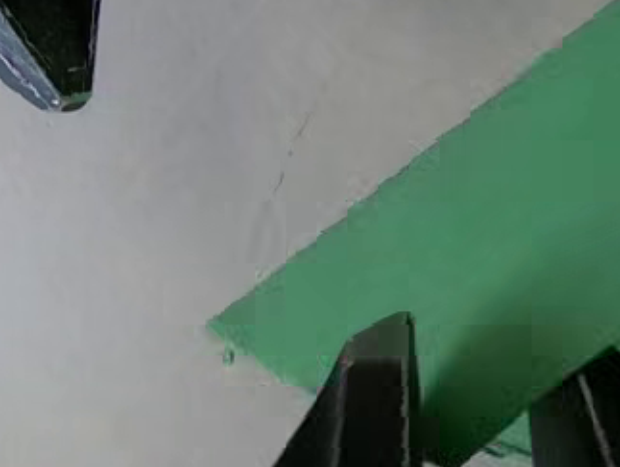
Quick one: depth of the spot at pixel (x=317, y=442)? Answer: Somewhere near 6.9cm.
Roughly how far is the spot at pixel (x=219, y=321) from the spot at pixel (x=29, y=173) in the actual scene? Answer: Roughly 9.4cm in a straight line.
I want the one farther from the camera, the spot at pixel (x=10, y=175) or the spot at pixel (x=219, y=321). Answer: My answer is the spot at pixel (x=10, y=175).
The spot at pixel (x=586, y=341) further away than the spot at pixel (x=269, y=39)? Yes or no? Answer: No
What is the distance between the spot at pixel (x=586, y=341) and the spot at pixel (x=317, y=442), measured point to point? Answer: approx 2.9cm
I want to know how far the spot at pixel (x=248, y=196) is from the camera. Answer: Its depth is about 17.0cm.
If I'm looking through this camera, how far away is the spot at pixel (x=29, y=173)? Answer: It's roughly 22.2cm from the lens.
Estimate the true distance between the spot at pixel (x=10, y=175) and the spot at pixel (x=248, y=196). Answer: Approximately 9.2cm.
